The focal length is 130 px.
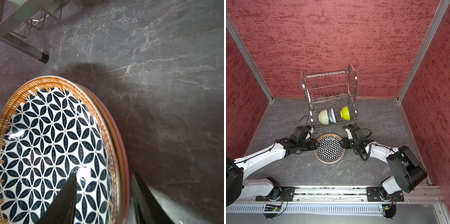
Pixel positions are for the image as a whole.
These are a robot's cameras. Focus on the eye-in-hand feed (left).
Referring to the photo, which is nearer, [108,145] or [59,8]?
[108,145]

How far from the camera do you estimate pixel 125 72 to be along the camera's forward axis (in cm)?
15.1

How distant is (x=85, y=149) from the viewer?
0.473ft

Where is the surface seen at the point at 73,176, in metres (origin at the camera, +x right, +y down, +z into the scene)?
(-0.027, 0.043, 0.089)

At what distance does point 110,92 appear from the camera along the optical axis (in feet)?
0.52

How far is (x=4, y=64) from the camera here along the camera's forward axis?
0.31 m

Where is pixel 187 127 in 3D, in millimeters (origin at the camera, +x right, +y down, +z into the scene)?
(66, 13, 118)

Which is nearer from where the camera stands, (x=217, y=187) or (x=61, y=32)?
(x=217, y=187)

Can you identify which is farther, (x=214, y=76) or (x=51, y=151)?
(x=51, y=151)

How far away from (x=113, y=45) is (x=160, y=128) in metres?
0.11

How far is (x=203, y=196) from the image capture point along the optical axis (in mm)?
109

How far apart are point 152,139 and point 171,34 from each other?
10.2 cm

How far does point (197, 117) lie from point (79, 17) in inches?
8.28

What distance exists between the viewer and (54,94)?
154mm

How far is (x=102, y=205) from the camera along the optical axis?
0.389 ft

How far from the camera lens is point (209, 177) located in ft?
0.35

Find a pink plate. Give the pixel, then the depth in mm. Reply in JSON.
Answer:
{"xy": [125, 161], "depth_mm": 108}

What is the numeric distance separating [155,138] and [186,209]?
58mm
